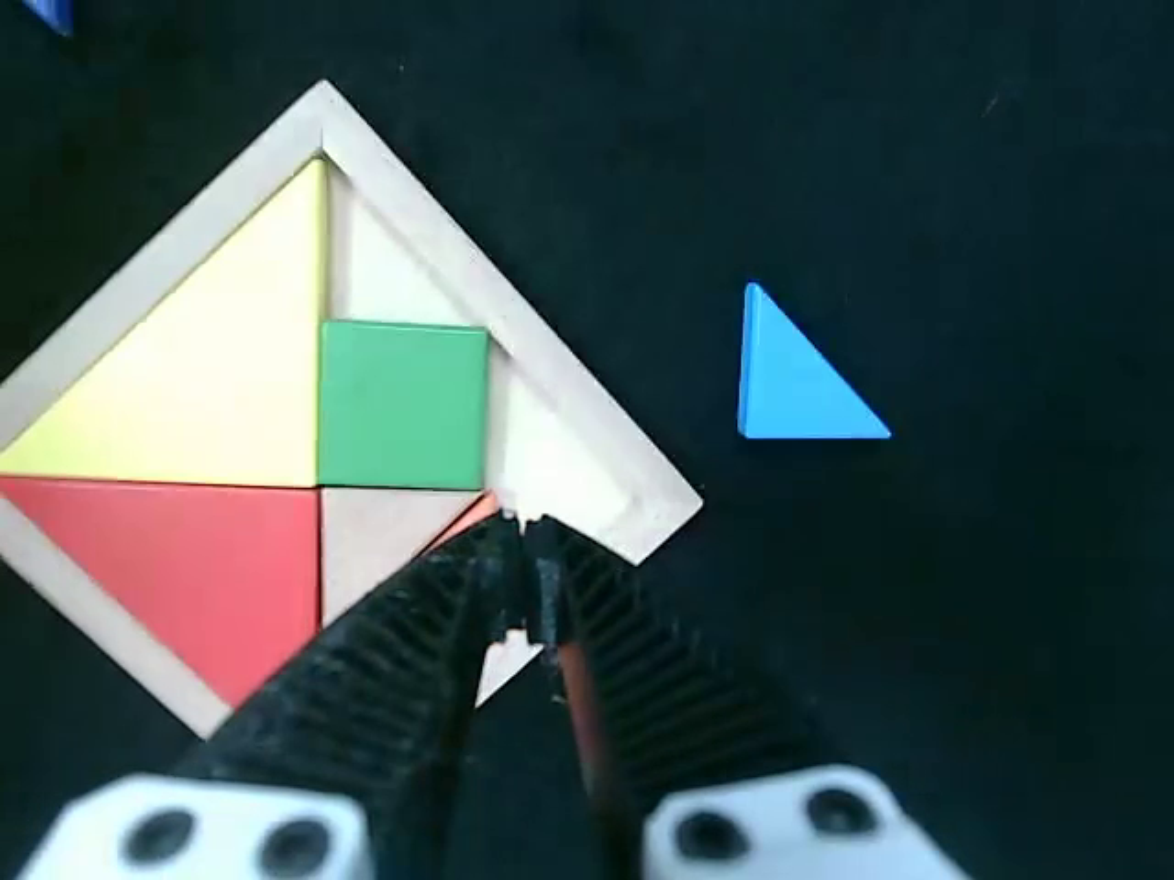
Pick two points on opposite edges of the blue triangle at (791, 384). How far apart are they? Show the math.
Real size ≈ 2.5 cm
Opposite edges: (739, 432), (823, 356)
Size in pixels = √((823 - 739)² + (432 - 356)²) = 113 px
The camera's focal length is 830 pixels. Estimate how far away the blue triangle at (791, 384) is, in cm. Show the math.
Distance = focal length × real size / size in pixels = 830 × 2.5 / 113 = 18.4 cm
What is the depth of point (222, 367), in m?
0.179
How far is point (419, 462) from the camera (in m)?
0.183
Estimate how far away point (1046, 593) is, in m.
0.210
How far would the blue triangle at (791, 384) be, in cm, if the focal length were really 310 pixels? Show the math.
Distance = focal length × real size / size in pixels = 310 × 2.5 / 113 = 6.9 cm
